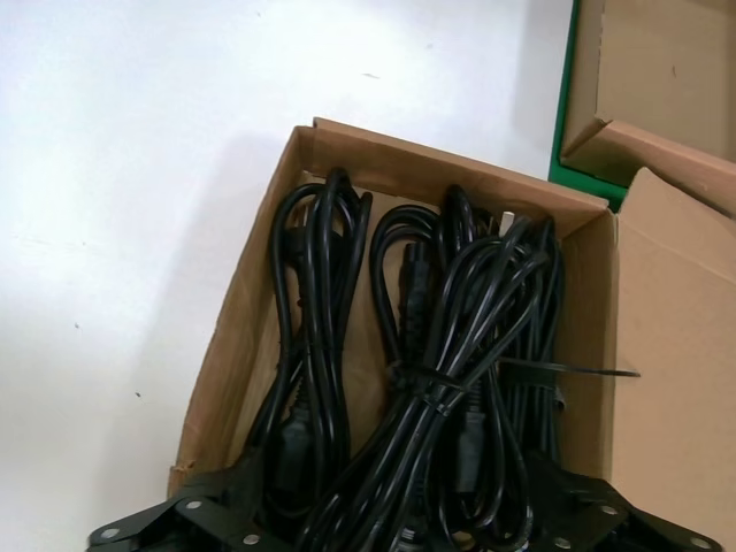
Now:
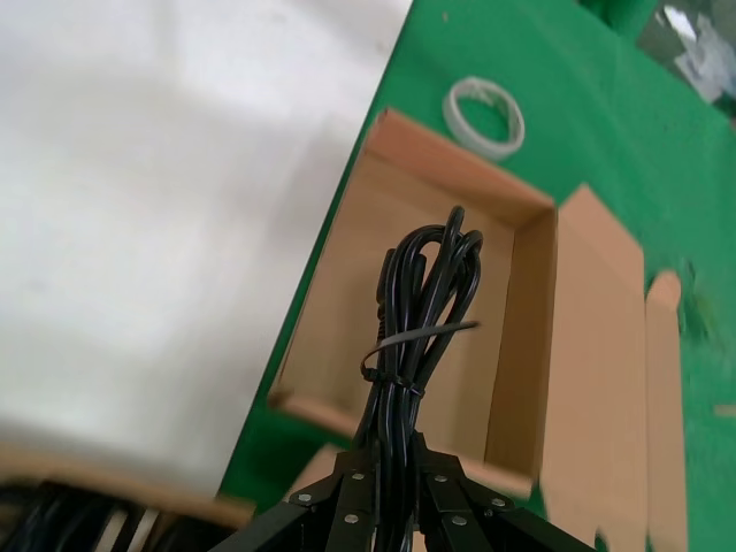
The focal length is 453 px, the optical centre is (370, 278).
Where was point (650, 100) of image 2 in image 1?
out of view
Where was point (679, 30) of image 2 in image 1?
out of view
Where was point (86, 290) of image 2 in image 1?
[404, 79]
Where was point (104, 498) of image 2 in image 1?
[482, 206]
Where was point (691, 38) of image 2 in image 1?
out of view
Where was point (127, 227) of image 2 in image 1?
[418, 29]
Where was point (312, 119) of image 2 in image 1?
out of view
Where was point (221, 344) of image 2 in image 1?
[514, 116]
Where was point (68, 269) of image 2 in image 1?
[386, 65]
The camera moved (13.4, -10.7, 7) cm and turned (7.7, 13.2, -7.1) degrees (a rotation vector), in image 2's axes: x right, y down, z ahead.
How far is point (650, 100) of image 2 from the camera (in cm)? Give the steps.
Match in image 1: out of view, so can't triangulate
Depth ≈ 63.5 cm
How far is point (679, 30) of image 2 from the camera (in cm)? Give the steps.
Match in image 1: out of view, so can't triangulate
Depth ≈ 246.5 cm
